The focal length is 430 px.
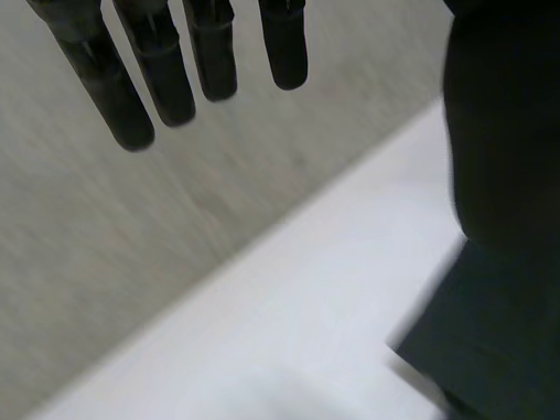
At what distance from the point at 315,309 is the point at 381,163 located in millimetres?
388

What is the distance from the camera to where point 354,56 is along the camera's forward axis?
2.739ft

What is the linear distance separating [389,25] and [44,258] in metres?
0.76

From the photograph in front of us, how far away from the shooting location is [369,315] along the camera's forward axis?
0.41 m

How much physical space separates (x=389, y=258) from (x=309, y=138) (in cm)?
37.5

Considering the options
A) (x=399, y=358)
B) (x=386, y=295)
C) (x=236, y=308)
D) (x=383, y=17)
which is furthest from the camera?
(x=383, y=17)

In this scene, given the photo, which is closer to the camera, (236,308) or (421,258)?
(421,258)

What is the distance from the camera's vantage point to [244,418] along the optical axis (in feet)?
1.23

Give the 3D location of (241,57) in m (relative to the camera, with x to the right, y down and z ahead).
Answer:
(-0.064, -0.255, 0.726)

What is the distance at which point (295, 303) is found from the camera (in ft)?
1.64

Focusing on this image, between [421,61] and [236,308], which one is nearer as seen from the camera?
[236,308]

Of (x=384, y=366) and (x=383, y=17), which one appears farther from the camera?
(x=383, y=17)

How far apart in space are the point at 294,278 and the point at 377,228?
0.12 meters

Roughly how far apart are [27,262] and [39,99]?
224mm

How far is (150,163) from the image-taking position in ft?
2.19

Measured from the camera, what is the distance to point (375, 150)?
0.86 metres

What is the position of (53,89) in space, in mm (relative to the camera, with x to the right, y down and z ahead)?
(-313, -166, 598)

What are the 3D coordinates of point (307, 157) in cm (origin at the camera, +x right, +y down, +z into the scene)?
(5.0, -9.7, 79.6)

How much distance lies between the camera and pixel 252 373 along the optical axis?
42.6 cm

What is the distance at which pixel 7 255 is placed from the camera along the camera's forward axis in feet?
1.91

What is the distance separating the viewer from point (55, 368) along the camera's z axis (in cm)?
61.9

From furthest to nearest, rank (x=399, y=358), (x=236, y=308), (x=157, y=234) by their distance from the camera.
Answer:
(x=157, y=234)
(x=236, y=308)
(x=399, y=358)

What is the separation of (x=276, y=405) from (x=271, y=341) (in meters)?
0.09
